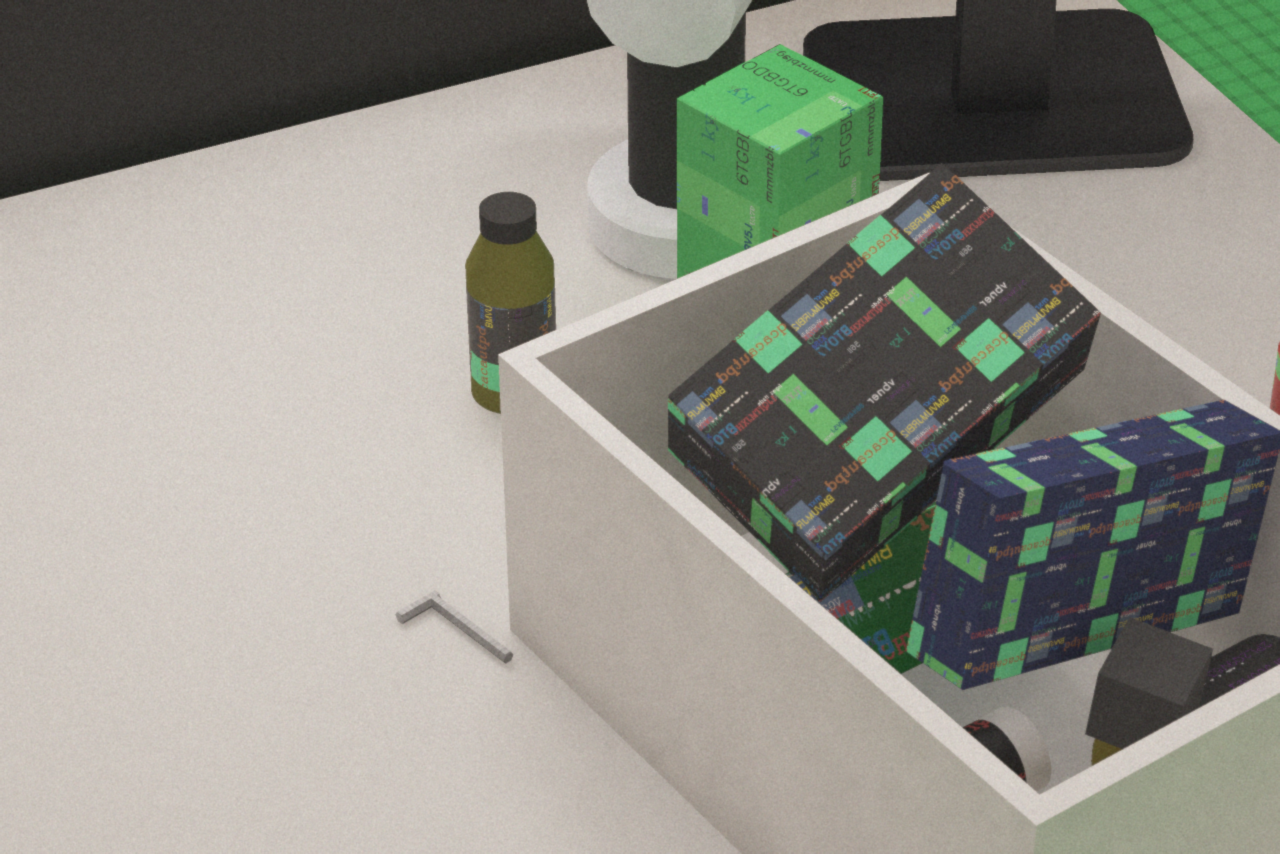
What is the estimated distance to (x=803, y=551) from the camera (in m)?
1.471

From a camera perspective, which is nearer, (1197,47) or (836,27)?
(836,27)

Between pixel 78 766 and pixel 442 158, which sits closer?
pixel 78 766

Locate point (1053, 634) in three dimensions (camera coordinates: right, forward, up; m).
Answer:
(0.179, 1.441, -0.090)

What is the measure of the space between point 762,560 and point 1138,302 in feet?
1.665

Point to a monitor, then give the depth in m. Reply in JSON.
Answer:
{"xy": [1012, 89], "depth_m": 1.989}

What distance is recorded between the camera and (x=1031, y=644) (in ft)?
4.704

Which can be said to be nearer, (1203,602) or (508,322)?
(1203,602)

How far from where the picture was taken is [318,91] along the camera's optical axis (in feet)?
6.658

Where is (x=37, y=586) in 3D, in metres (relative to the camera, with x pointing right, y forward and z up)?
(-0.304, 1.676, -0.080)

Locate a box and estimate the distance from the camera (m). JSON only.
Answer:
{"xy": [1090, 540], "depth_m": 1.429}

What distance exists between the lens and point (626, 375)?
62.35 inches

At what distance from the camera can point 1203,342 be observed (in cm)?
183.1

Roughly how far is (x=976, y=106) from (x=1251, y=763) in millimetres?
707

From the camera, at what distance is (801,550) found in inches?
57.97

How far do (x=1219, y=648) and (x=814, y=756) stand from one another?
0.257m

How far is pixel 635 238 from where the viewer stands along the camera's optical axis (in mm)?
1867

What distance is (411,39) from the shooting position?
203.7 cm

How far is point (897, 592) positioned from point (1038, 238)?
1.451ft
